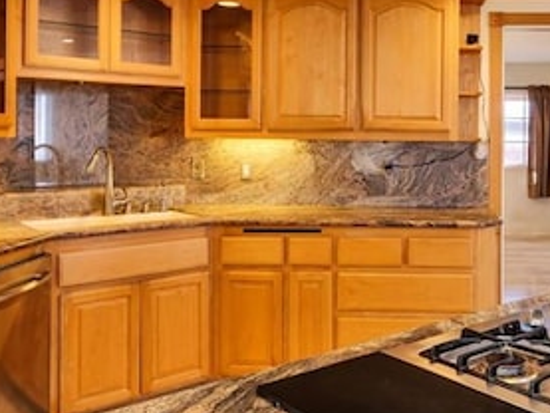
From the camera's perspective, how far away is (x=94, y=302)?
311cm

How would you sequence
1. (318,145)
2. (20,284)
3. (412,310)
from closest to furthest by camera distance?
(20,284) < (412,310) < (318,145)

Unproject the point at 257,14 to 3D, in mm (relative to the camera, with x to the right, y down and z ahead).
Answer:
(-96, -1171, 3604)

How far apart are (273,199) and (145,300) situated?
1.11 meters

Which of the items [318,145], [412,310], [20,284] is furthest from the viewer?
[318,145]

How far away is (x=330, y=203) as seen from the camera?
3932mm

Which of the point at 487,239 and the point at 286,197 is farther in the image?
the point at 286,197

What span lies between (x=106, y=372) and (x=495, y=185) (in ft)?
8.06

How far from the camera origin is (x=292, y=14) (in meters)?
3.55

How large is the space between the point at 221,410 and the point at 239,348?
2528mm

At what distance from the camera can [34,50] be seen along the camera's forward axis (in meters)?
3.34

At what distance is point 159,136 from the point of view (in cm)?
402

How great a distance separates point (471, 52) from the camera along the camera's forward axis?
353 centimetres

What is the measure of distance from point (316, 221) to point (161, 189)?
113 cm

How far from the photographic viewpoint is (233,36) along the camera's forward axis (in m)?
3.72

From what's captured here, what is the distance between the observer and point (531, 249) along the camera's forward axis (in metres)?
6.73

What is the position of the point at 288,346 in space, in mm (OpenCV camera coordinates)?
(104, 764, 3421)

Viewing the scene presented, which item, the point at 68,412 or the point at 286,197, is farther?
the point at 286,197

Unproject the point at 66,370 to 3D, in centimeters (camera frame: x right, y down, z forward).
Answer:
(-91, 73, 307)

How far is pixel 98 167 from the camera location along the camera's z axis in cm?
389

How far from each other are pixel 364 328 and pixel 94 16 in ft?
7.55

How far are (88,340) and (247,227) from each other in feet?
3.01

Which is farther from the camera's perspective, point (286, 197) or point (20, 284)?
point (286, 197)
